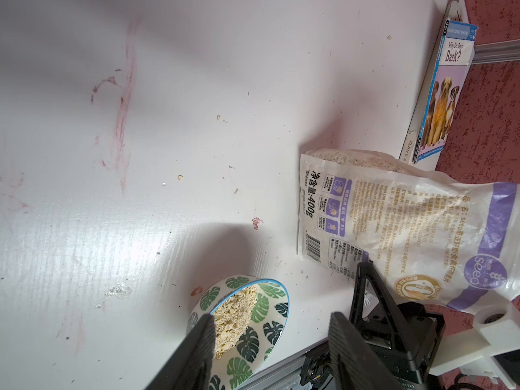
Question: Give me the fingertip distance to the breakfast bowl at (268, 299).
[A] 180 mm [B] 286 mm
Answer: A

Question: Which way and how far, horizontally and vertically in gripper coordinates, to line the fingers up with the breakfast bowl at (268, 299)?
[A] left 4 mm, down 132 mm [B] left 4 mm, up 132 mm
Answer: A

